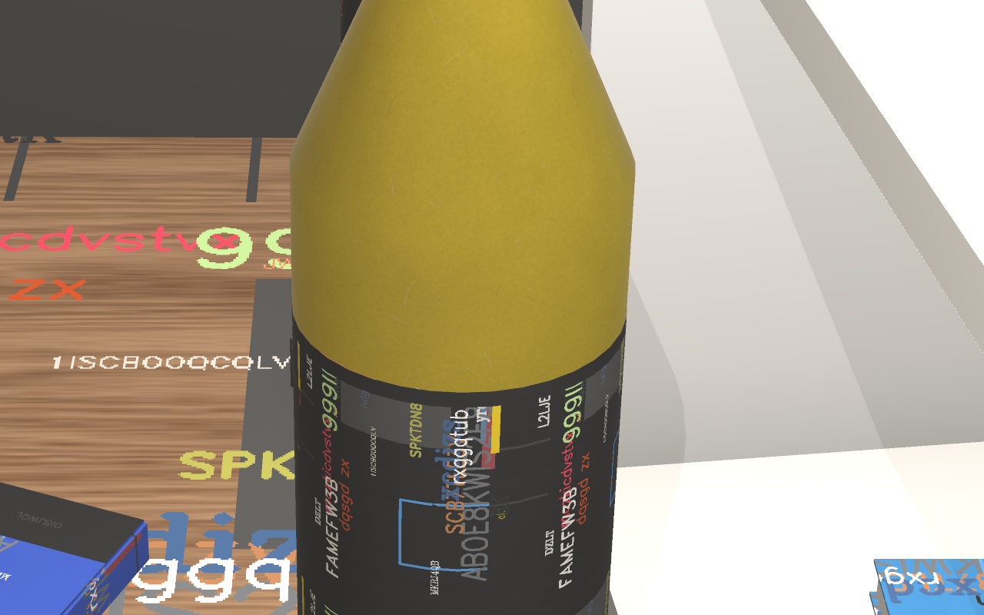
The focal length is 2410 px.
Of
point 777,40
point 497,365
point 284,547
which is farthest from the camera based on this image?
point 284,547

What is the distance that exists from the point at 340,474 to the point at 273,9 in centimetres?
60.3

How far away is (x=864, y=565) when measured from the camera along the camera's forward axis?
2.279 ft

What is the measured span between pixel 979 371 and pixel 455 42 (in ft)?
0.98

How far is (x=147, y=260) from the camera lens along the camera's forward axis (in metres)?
0.86

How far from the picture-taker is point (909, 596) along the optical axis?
662 mm

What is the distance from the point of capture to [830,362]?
0.73m

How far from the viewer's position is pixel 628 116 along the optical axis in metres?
0.67

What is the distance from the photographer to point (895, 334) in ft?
2.38

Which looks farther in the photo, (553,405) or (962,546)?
(962,546)

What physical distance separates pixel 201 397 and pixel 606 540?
0.828ft

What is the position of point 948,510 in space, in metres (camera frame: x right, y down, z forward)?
(0.136, 0.061, 0.719)

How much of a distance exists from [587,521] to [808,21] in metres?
0.15

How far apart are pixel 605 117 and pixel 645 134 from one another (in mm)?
162

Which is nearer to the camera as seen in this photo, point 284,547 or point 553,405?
point 553,405

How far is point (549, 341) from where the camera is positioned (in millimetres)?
515

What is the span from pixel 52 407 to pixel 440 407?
0.956 feet

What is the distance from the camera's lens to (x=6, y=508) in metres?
0.71

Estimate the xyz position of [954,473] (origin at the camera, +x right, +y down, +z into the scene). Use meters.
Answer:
(0.141, 0.051, 0.736)

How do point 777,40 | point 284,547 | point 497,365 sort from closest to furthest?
point 497,365 < point 777,40 < point 284,547

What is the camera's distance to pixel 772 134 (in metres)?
0.68

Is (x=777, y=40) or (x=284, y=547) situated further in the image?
(x=284, y=547)

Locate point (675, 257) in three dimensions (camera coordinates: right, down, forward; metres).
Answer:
(0.053, -0.014, 0.699)
